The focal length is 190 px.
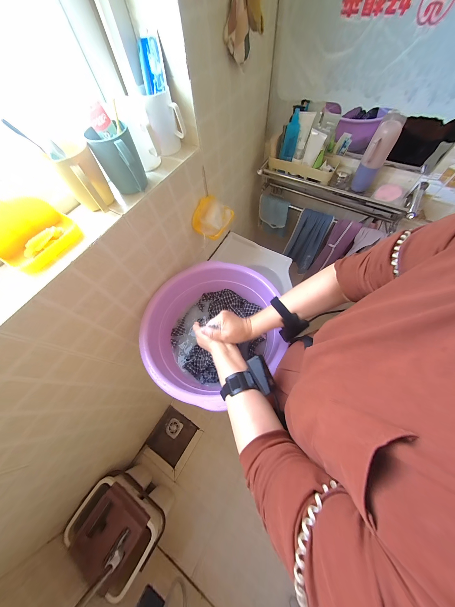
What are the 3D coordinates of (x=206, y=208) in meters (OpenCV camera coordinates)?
(-0.066, -0.300, 0.605)

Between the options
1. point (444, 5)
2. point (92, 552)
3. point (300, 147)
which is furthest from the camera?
point (92, 552)

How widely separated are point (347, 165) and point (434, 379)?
83.0 centimetres

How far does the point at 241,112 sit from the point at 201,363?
76.7 centimetres

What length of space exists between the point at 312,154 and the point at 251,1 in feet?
1.266

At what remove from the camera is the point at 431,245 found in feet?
0.767

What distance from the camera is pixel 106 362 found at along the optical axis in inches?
22.24

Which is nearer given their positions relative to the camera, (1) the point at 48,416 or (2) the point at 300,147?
(1) the point at 48,416

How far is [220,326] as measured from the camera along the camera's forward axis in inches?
17.03

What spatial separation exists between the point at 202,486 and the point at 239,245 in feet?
4.462

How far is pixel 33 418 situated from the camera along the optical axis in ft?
1.404

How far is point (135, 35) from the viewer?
0.390 m

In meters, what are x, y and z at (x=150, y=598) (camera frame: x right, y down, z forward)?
(-0.295, 1.137, 0.740)

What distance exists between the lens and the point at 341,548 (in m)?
0.148

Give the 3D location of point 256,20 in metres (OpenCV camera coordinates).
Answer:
(0.064, -0.613, 0.417)

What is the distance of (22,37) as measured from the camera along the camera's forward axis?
0.343m

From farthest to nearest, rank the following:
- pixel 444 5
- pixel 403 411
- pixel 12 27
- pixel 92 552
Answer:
pixel 92 552 > pixel 444 5 > pixel 12 27 > pixel 403 411

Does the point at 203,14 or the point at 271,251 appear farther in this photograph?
the point at 271,251

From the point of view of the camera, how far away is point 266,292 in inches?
23.89

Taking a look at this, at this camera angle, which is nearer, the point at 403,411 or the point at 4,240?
the point at 403,411

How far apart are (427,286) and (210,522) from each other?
4.917ft

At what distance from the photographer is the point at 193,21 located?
36.7cm

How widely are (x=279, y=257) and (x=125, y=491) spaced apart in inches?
47.55
